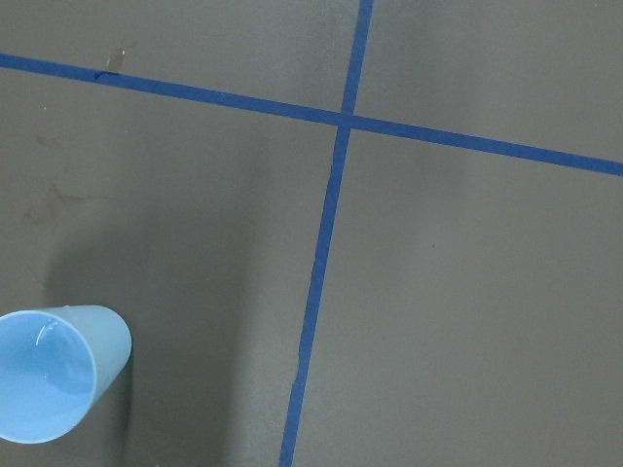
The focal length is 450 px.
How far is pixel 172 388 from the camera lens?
0.343m

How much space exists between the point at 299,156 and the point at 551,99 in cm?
20.2

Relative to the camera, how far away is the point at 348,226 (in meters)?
0.347

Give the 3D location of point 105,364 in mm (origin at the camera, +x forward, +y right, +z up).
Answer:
(279, -128, -83)

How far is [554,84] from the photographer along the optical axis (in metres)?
0.351

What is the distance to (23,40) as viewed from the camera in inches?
13.37

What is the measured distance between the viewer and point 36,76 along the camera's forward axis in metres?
0.340

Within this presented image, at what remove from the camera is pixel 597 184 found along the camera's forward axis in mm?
352

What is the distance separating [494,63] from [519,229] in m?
0.131

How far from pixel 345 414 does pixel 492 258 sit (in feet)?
0.547

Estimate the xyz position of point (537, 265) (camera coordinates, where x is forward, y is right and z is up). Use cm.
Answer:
(35.1, 17.7, -2.6)

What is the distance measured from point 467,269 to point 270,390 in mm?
179

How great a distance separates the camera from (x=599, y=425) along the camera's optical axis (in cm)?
35.2

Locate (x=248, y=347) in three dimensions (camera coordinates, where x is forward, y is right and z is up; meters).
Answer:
(0.344, -0.048, -0.089)

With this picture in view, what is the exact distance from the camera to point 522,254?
350 mm

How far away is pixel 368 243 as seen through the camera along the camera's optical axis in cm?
34.7

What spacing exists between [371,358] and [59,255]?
25.1cm

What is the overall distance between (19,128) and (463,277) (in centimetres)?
35.8
